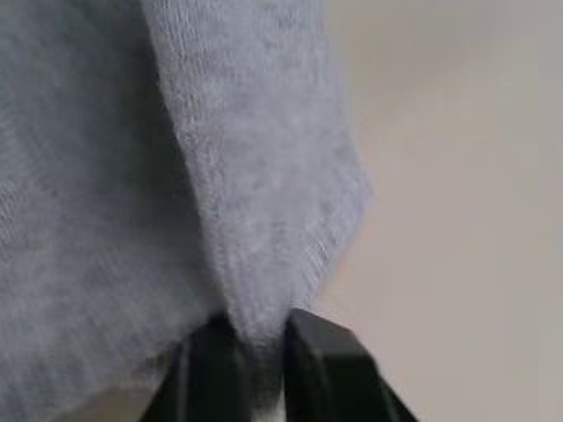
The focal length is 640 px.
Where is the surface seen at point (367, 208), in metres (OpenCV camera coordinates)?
(0.018, 0.000, 0.143)

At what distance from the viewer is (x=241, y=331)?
8.7 cm

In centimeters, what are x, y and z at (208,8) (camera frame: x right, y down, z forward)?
(-1.1, -3.1, 10.0)

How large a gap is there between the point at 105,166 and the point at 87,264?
0.02 meters

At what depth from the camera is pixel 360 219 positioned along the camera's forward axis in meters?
0.14

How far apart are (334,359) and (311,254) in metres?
0.04

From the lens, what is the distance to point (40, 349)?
87 millimetres

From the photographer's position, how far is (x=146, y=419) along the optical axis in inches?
2.67

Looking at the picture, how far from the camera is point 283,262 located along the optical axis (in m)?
0.10

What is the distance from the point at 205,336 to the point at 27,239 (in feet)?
0.10

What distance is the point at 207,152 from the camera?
0.309 ft

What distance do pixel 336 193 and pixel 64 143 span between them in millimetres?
58

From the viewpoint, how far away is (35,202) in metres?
0.09

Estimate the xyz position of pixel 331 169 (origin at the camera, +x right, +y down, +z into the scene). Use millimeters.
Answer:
(10, -8, 136)

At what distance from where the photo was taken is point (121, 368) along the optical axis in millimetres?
91

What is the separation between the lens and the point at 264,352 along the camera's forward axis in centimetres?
8.6

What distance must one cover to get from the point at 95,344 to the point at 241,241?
2.6 cm

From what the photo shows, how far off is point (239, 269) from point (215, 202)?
10mm
